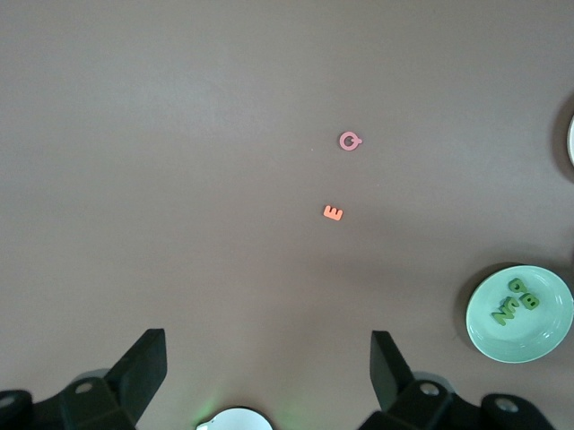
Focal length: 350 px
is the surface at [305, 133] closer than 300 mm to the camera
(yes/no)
No.
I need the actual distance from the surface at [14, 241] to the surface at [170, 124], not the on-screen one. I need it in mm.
393
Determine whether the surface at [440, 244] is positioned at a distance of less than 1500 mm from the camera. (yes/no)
Yes.
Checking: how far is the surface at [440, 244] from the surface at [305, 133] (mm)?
327
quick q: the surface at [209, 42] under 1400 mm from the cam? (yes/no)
Yes.
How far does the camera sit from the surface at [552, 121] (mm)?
606
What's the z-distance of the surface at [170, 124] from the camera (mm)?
625
